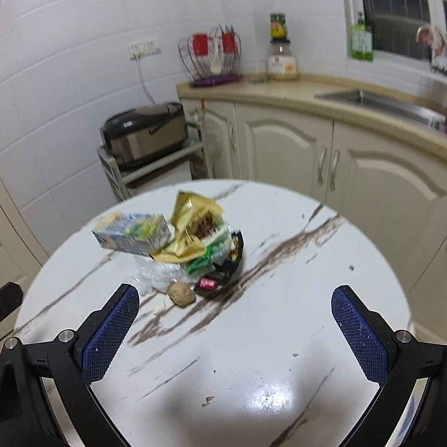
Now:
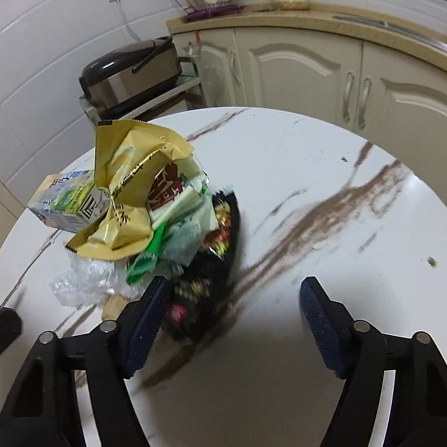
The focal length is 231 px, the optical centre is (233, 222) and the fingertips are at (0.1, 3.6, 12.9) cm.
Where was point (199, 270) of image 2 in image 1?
[226, 267]
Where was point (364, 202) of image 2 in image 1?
[311, 238]
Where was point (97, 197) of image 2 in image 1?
[158, 231]
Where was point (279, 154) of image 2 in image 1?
[265, 214]
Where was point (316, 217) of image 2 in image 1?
[283, 247]
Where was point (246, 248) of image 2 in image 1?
[246, 261]
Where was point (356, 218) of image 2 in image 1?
[305, 247]
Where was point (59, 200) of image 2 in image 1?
[130, 230]
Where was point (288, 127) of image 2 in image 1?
[272, 196]
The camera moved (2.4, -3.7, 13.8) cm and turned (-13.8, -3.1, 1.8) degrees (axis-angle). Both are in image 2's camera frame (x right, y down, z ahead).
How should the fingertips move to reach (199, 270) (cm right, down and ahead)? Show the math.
Match in image 1: (226, 267)
Lens distortion: small
Without the rotation = (226, 267) rotated by (13.8, 3.1, -1.8) degrees = (239, 211)
Shift in y = 211 - 270 = -59 px
Pixels from centre = 211 - 222 = -11 px
Depth = (focal length · move down - pixels from centre · move ahead) / shift = (231 · (-3.7) - (-11) · 13.8) / (-59) = (-854.7 - (-151.8)) / (-59) = -702.9 / (-59) = 11.9 cm
Right of the camera = (x - centre x) · depth / focal length = (199 - 233) · 11.9 / 231 = -1.8 cm
Down from the camera = (y - centre y) · depth / focal length = (270 - 222) · 11.9 / 231 = 2.5 cm
From the fingertips = (right, down, depth) - fingertips = (-1.8, 2.5, 11.9) - (0.1, 3.6, 12.9) = (-1.9, -1.1, -1.0) cm
If I closed now, would that point be between the fingertips? maybe
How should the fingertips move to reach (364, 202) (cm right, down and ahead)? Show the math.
Match in image 1: (311, 238)
Lens distortion: too large to triangulate
Depth ≈ 14.9 cm
Right of the camera ≈ 9.5 cm
Down from the camera ≈ -1.5 cm
From the fingertips = (right, down, depth) - fingertips = (9.5, -1.5, 14.9) - (0.1, 3.6, 12.9) = (9.4, -5.1, 2.0) cm
If I closed now, would that point be between the fingertips? no
